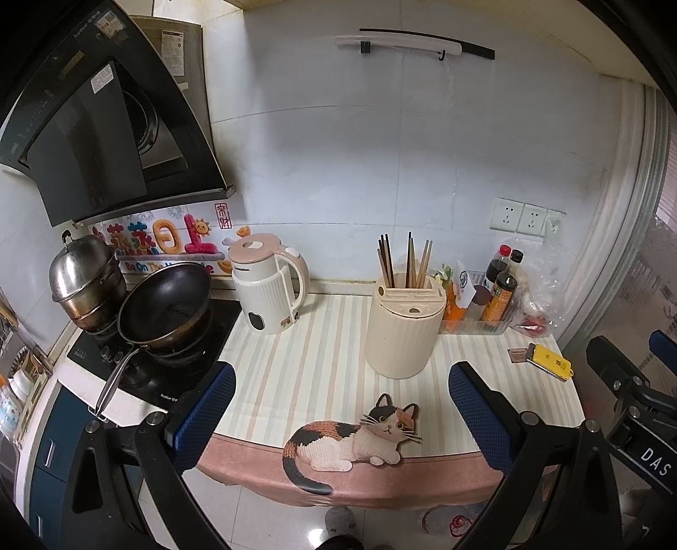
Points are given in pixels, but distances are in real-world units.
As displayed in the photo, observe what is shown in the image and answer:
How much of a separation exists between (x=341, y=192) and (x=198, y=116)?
1.242 feet

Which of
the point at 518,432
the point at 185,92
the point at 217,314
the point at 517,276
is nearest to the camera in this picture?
the point at 518,432

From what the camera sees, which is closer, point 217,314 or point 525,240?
point 525,240

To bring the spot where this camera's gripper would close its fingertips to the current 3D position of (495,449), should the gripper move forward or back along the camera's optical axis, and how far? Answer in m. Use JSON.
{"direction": "back", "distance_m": 0.063}

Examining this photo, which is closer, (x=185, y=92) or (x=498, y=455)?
(x=498, y=455)

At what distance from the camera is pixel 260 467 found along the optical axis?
0.375 meters

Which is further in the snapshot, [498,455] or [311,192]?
[311,192]

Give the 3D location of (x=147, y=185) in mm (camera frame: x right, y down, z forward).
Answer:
(-477, -252, 476)

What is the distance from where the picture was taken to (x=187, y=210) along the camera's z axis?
627 mm

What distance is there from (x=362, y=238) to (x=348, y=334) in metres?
0.243

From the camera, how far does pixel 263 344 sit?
619 millimetres

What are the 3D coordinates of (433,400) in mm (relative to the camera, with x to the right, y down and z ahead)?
(198, 242, 488)

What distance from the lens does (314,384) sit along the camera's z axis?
0.529m

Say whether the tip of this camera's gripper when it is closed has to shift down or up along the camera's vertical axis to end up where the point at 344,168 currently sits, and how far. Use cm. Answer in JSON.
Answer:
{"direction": "up", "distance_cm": 29.5}

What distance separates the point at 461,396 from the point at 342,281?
0.650 meters

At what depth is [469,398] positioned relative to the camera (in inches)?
3.62

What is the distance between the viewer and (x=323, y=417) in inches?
18.40

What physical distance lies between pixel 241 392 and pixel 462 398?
0.523 m

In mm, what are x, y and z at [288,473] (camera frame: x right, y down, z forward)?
(-93, 338, 372)

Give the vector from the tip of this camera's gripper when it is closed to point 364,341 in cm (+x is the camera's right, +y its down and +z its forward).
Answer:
(6.0, 10.1, 49.4)

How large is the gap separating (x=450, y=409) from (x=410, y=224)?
437 mm

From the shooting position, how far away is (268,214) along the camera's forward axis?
625 mm

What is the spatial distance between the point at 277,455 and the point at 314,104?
0.693 metres

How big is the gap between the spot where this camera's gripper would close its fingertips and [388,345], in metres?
0.364

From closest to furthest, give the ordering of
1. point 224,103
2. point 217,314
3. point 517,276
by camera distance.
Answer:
point 224,103 → point 517,276 → point 217,314

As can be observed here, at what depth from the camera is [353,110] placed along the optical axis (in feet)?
1.438

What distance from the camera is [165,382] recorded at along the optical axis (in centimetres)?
49.0
